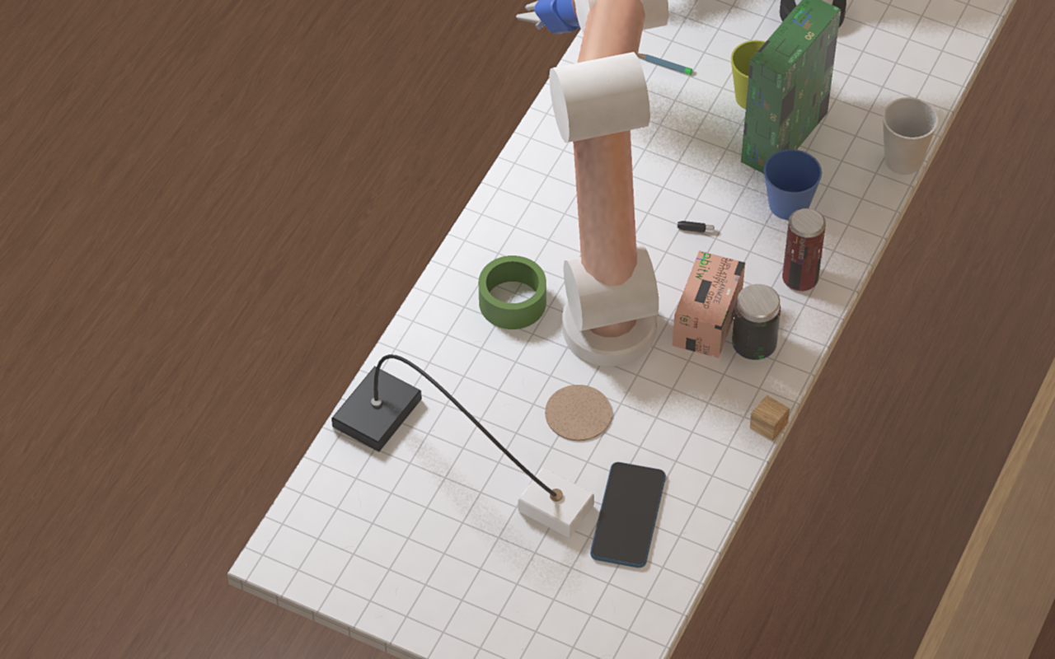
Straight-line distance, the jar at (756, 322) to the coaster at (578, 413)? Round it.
around 0.3 m
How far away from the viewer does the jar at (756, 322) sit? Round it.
around 3.9 m
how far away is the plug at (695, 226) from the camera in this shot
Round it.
around 4.1 m
